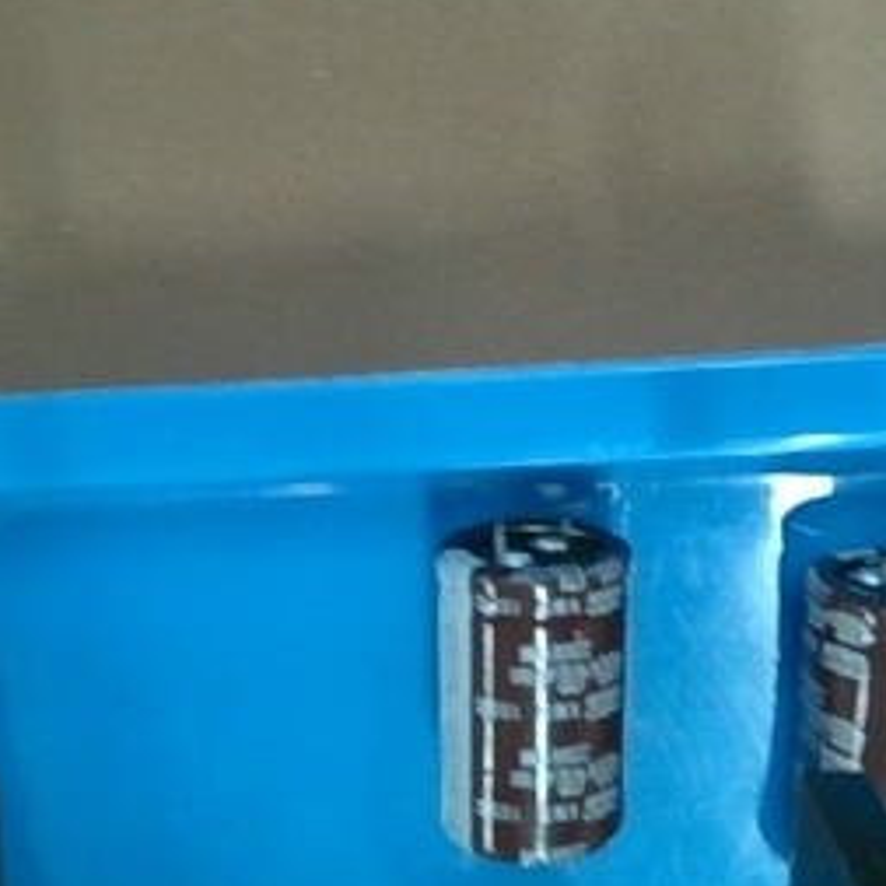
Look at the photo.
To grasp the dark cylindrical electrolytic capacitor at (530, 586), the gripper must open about 2.7 cm.
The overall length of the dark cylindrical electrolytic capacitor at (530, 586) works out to 5.1 cm.
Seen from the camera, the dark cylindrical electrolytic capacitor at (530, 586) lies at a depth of 19.7 cm.
